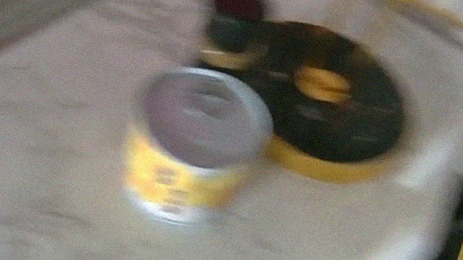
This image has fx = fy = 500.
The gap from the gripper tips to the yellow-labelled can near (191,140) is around 0.18 metres.
